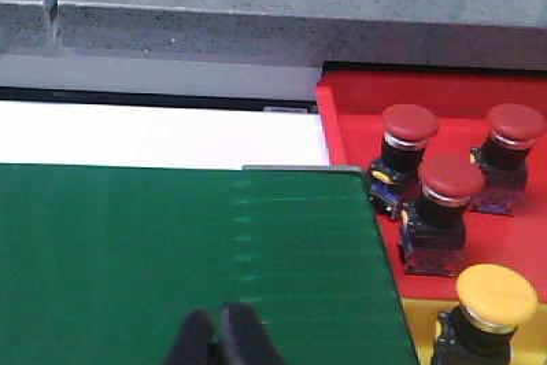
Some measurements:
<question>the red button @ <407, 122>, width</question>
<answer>3.5 cm</answer>
